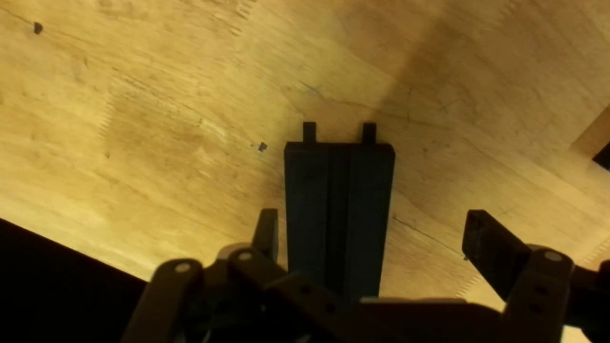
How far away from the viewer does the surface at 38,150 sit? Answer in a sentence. The distance from the camera to the surface at 38,150 is 22.8 centimeters.
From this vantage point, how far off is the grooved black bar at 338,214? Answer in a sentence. Measured from the camera, the grooved black bar at 338,214 is 21.5 centimeters away.
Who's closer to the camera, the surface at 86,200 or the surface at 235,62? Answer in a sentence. Between the surface at 86,200 and the surface at 235,62, the one that comes first in depth is the surface at 235,62.
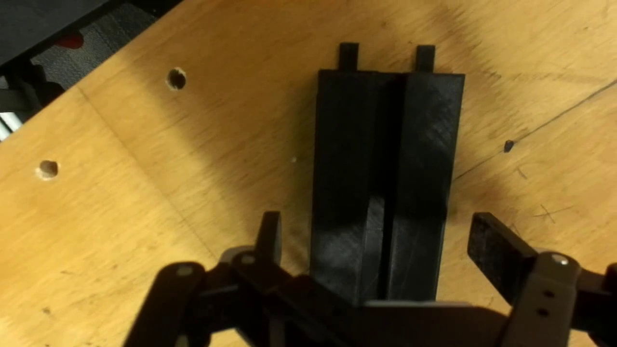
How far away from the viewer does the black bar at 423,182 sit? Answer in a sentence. The distance from the camera to the black bar at 423,182 is 16.3 centimeters.
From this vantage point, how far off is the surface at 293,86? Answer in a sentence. Measured from the camera, the surface at 293,86 is 16.9 centimeters away.
